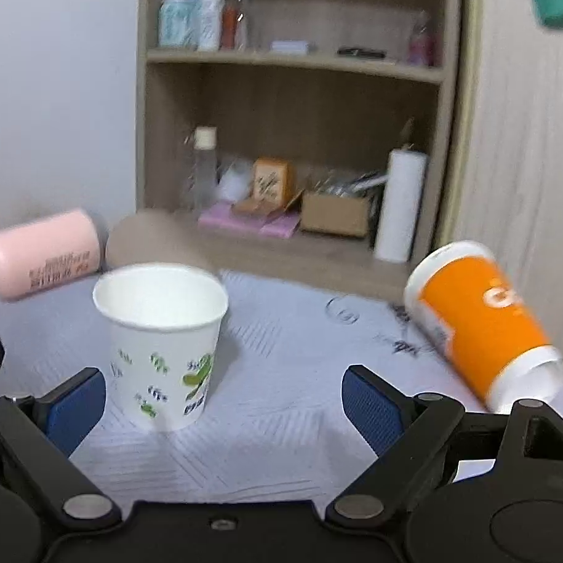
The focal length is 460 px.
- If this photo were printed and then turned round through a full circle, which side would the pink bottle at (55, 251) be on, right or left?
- left
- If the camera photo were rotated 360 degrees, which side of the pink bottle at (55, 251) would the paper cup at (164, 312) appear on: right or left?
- right
